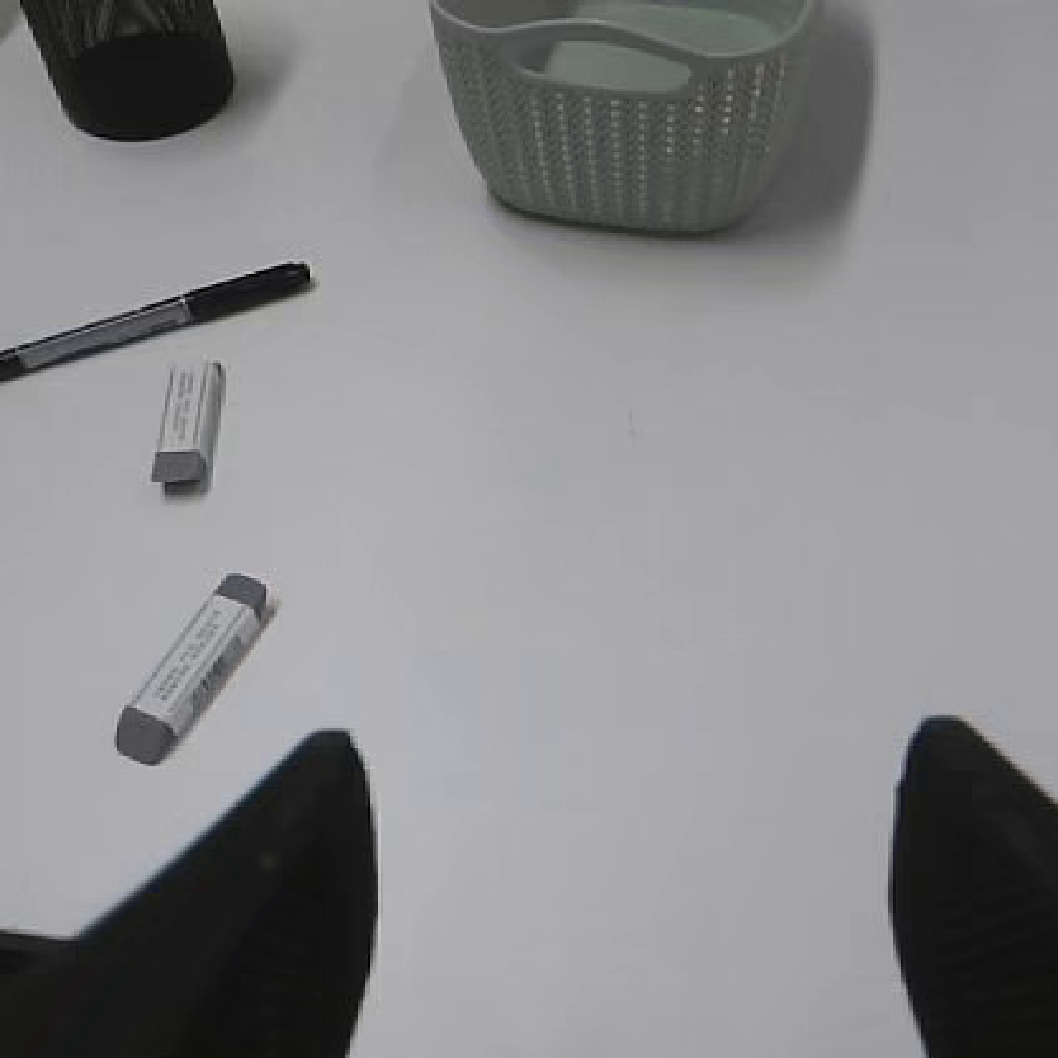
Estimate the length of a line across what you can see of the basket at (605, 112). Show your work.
Physical size: about 13.6 cm
Opposite edges: (457, 116), (797, 116)
Apparent size = 797 - 457 = 340 px
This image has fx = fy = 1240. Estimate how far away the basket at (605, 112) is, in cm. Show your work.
Depth = focal length * physical size / apparent size = 1240 * 13.6 / 340 = 49.6 cm
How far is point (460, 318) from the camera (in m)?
0.499
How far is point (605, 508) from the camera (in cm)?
44.1
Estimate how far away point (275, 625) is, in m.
0.410
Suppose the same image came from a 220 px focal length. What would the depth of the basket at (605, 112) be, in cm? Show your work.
Depth = focal length * physical size / apparent size = 220 * 13.6 / 340 = 8.8 cm
